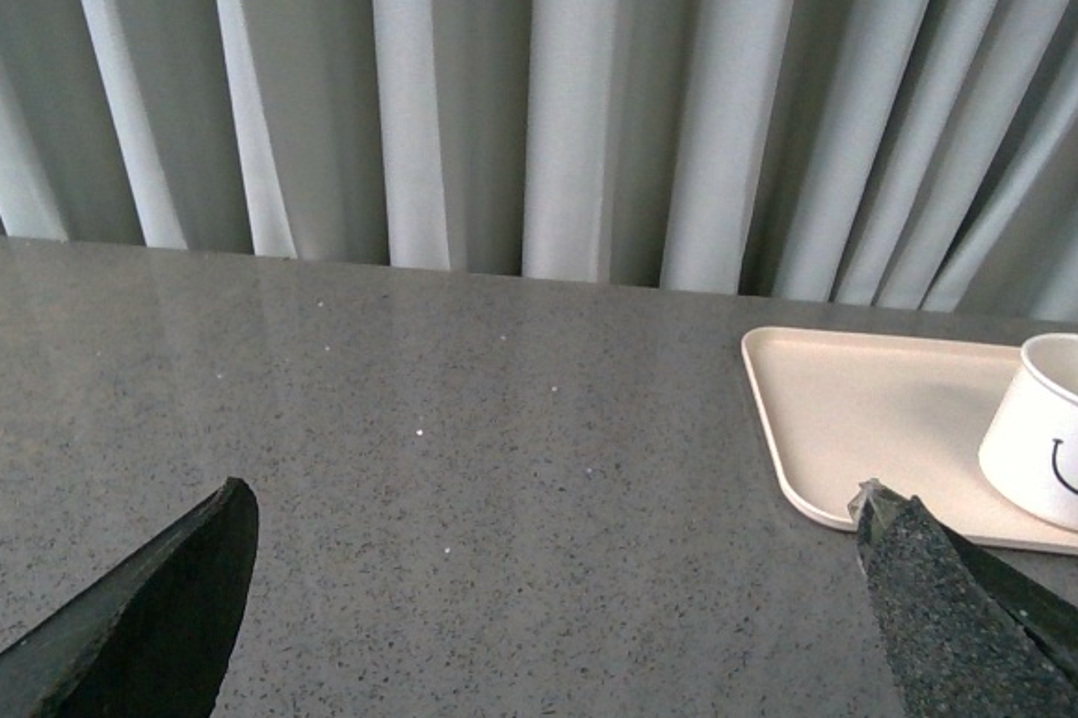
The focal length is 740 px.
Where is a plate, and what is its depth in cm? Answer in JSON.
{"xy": [857, 425], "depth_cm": 51.0}
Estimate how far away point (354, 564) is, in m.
0.39
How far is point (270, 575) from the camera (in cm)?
38.6
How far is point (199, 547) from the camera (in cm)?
8.3
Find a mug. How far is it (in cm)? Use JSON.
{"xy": [1047, 434], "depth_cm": 39.5}
